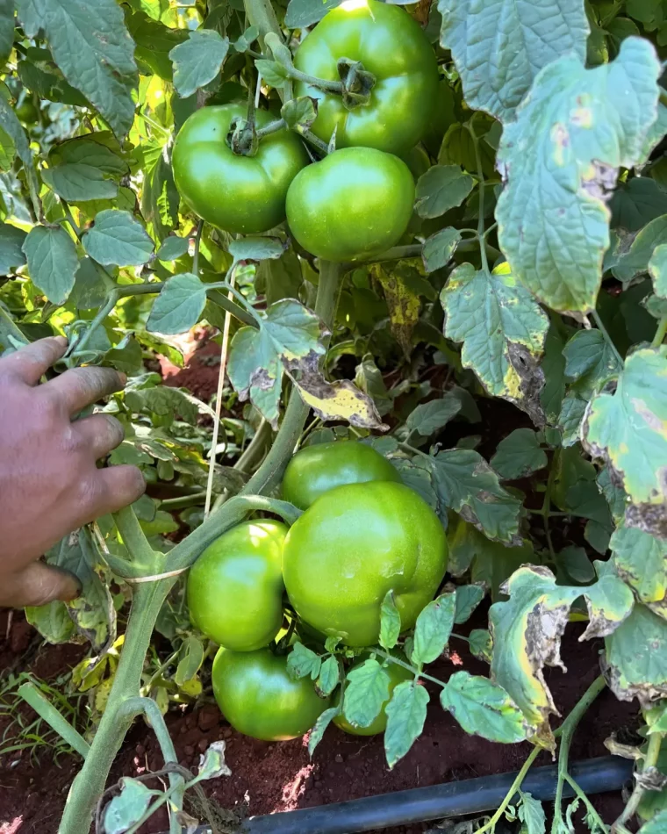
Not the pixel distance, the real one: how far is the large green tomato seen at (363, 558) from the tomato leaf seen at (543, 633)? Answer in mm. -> 98 mm.
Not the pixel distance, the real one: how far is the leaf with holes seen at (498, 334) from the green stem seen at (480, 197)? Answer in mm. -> 95 mm.
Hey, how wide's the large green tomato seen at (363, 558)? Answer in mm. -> 87 mm.
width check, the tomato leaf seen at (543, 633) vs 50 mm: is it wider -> Yep.
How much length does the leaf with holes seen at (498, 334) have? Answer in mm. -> 90 mm.
